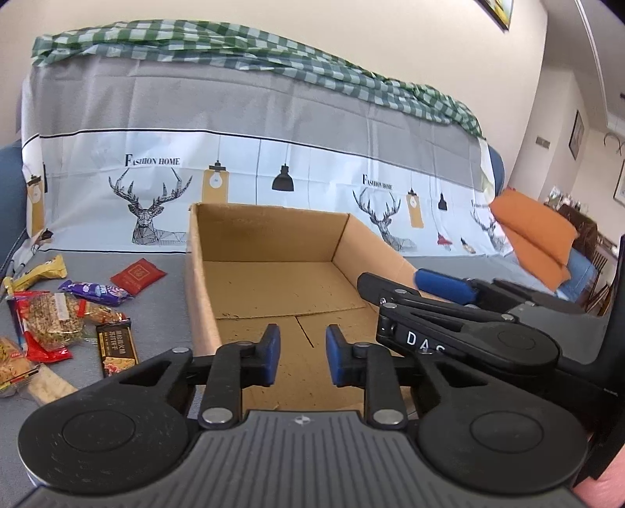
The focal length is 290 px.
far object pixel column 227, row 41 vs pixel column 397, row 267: pixel column 227, row 41
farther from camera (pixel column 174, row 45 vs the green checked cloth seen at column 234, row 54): the green checked cloth seen at column 234, row 54
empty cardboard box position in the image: column 273, row 281
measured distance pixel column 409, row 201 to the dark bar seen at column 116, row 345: 0.873 m
